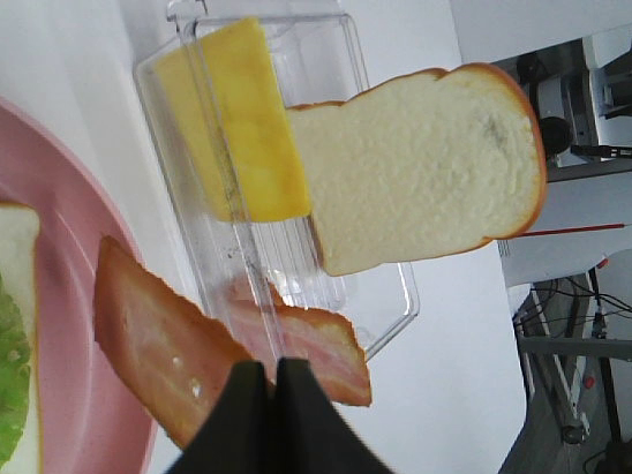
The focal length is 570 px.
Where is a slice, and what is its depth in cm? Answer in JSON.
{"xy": [424, 167], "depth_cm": 31.4}
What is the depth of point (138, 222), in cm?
27.3
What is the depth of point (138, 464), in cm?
22.5
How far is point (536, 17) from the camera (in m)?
0.532
